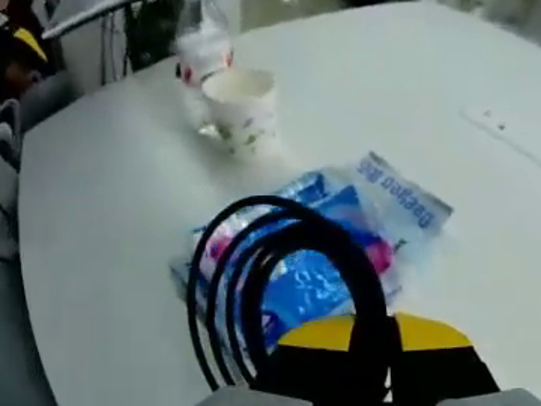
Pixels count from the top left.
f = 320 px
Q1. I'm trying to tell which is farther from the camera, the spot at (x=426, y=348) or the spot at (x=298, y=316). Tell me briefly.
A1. It's the spot at (x=298, y=316).

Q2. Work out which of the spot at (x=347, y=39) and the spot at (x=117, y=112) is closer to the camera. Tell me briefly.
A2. Going with the spot at (x=117, y=112).

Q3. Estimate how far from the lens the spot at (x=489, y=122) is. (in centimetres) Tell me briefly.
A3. It's 35.2cm away.

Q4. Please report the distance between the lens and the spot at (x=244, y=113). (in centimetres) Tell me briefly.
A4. I'd estimate 27.7cm.

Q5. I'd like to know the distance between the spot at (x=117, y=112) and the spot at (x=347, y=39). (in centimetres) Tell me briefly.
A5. Best guess: 44.1cm.

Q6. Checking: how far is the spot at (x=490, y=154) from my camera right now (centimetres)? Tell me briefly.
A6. Looks like 31.2cm.

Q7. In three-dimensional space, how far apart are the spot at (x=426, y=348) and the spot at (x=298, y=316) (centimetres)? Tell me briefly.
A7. 14.3cm

